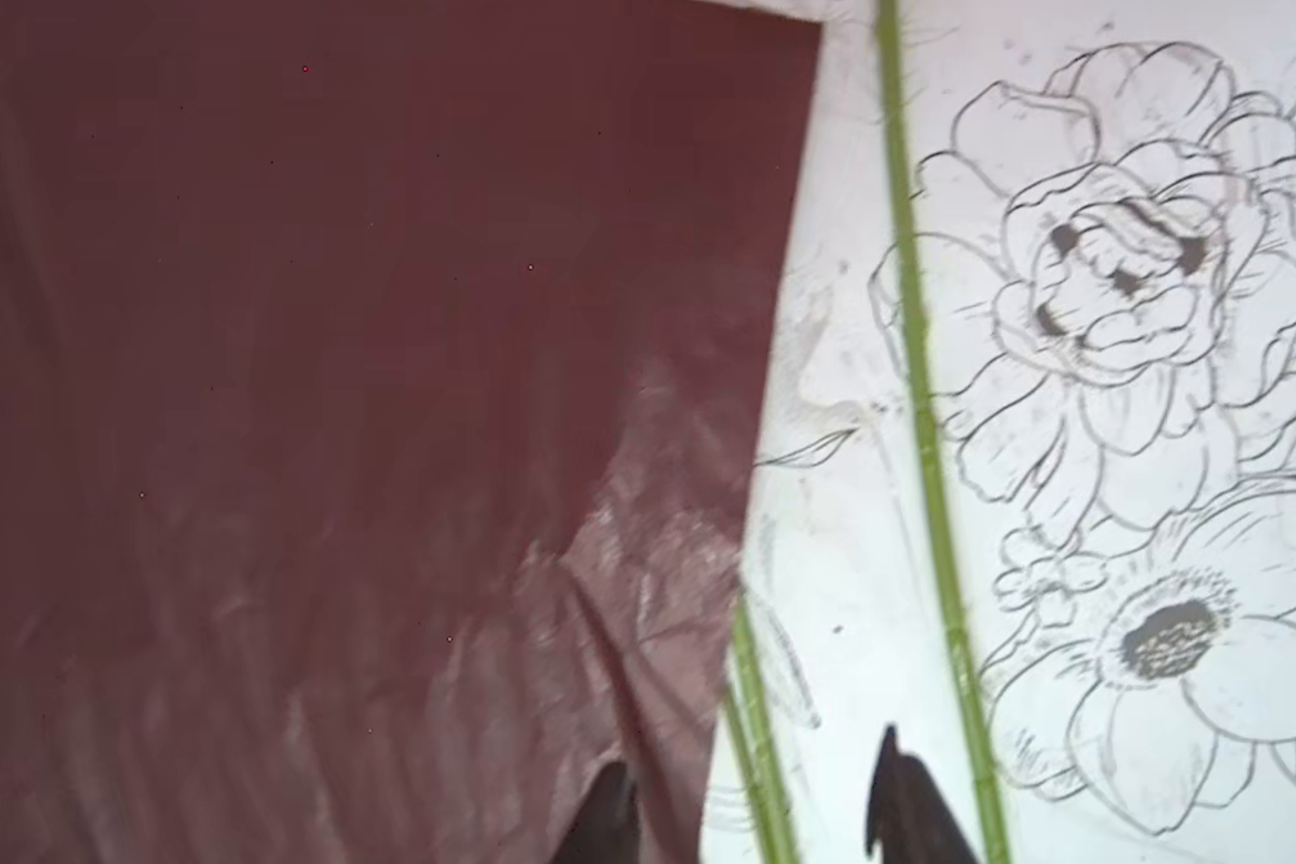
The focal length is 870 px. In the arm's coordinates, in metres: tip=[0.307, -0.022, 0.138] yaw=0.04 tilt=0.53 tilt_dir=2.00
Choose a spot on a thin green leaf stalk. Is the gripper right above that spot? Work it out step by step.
Thin green leaf stalk: pixel (745, 713)
Spot straight below the gripper: (854, 537)
Offset right in the image: about -0.029 m
Offset up in the image: about -0.044 m
Image right, in the arm's axes = (cos(yaw), sin(yaw)) = (cos(0.04), sin(0.04)) = (0.999, 0.040)
Image up, in the arm's axes = (-sin(yaw), cos(yaw)) = (-0.040, 0.999)
Move = offset right * image right + offset up * image up = -0.029 * (0.999, 0.040) + (-0.044) * (-0.040, 0.999) = (-0.027, -0.045) m
New position = tip + move = (0.307, -0.022) + (-0.027, -0.045) = (0.280, -0.067) m
Distance to move = sqrt((-0.027)^2 + (-0.045)^2) = 0.052 m
Lined up (within 0.02 m)? 0.052 >= 0.02, so no
